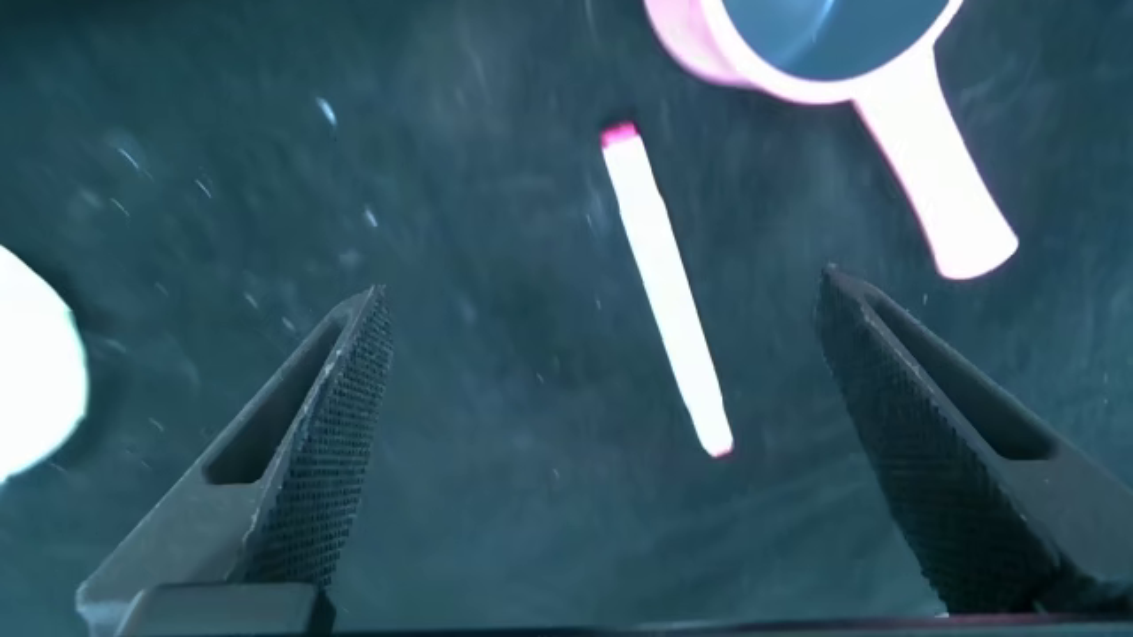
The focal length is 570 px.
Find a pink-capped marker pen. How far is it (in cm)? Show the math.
Location: (664, 282)
Endpoints: (648, 297), (689, 285)
Size in pixels = sqrt((689 - 648)**2 + (297 - 285)**2) = 43 px
Real size ~ 1.7 cm
Distance from the camera = focal length * real size / size in pixels = 570 * 1.7 / 43 = 22.5 cm
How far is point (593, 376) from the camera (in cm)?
23.8
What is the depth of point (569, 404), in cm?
24.1
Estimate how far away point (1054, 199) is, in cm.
25.7
